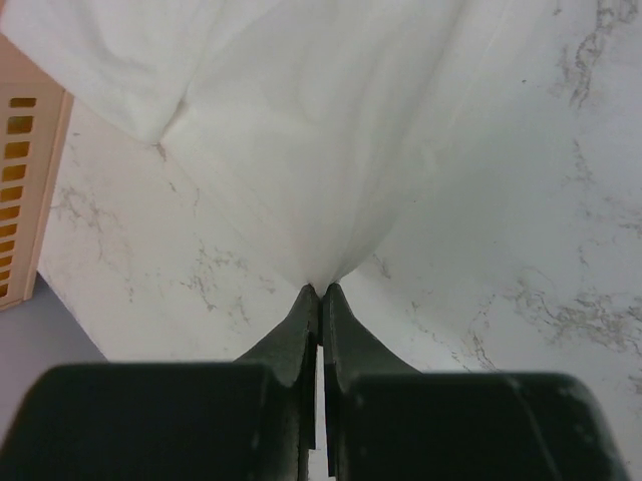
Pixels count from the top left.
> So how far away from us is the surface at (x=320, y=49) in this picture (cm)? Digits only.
15.8
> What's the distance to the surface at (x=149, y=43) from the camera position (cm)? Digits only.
18.8
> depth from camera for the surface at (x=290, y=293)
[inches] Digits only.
8.3
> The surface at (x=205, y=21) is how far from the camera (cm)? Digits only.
17.7
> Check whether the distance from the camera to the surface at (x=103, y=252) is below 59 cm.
yes
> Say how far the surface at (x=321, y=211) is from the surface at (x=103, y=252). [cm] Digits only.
19.6
